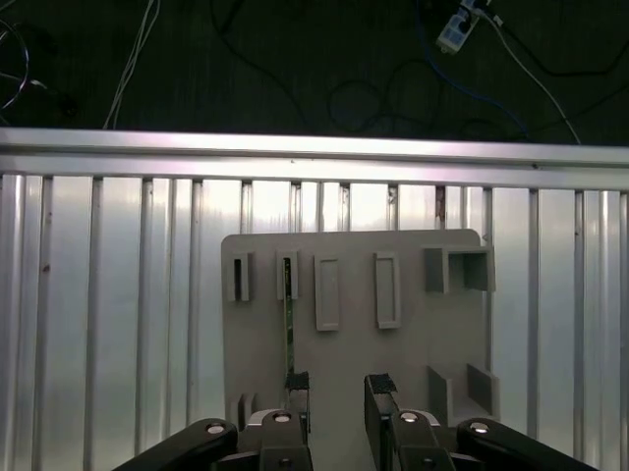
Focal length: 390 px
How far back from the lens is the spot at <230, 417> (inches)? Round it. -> The range from the camera to the spot at <230, 417> is 12 inches.
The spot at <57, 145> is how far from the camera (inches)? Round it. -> From the lens, the spot at <57, 145> is about 12 inches away.
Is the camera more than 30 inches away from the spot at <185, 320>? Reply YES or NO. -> NO.
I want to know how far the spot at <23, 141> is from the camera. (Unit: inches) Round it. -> The spot at <23, 141> appears at a camera distance of 12 inches.
